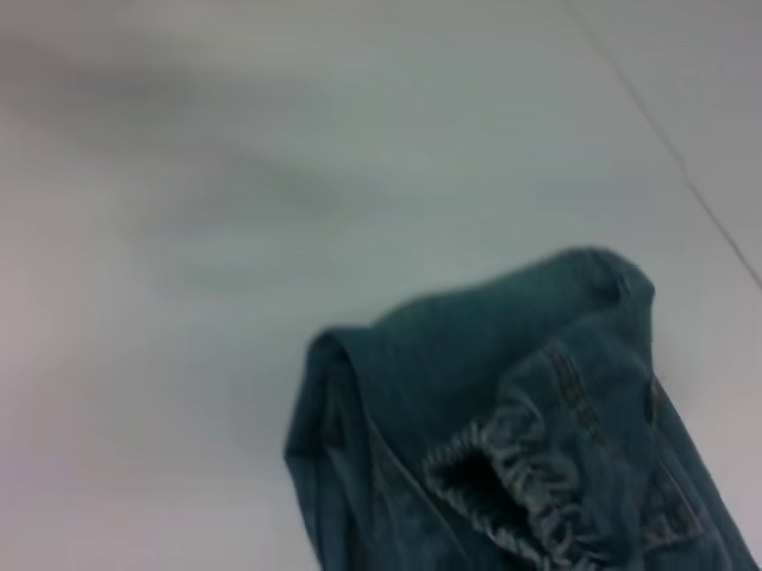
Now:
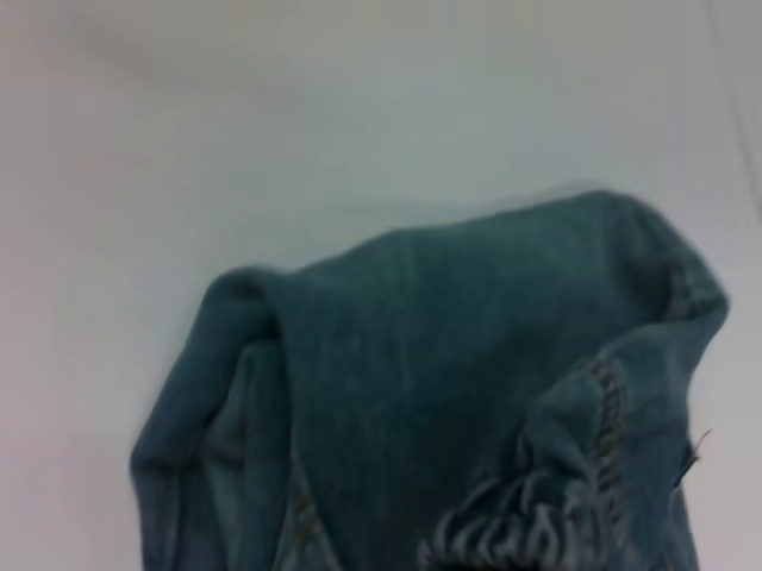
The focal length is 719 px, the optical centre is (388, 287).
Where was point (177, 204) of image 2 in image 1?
[288, 313]
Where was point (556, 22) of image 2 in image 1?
[518, 147]
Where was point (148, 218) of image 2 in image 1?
[273, 324]
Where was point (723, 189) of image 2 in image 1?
[686, 225]
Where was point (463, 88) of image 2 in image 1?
[457, 206]
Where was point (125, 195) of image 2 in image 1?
[258, 315]
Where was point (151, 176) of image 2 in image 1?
[271, 301]
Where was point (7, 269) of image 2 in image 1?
[204, 365]
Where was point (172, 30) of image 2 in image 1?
[267, 220]
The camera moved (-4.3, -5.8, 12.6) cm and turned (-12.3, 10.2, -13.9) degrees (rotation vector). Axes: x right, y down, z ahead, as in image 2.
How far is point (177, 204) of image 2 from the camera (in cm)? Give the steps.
Match in image 1: (288, 313)
Lens distortion: small
With the camera's turn undone = (288, 313) rotated by (12.3, -10.2, 13.9) degrees = (166, 113)
Disparity in y = 113 - 204 = -91 px
Pixels from centre = 113 - 287 = -174 px
Depth = (focal length * move down - pixels from centre * move ahead) / disparity = (719 * (-5.8) - (-174) * 12.6) / (-91) = (-4170.2 - (-2192.4)) / (-91) = -1977.8 / (-91) = 21.7 cm
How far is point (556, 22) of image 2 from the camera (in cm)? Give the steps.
Match in image 1: (518, 147)
Lens distortion: small
With the camera's turn undone = (518, 147) rotated by (12.3, -10.2, 13.9) degrees = (444, 5)
Disparity in x = 444 - 556 = -112 px
Pixels from centre = 444 - 388 = 56 px
Depth = (focal length * move right - pixels from centre * move ahead) / disparity = (719 * (-4.3) - 56 * 12.6) / (-112) = (-3091.7 - 705.6) / (-112) = -3797.3 / (-112) = 33.9 cm
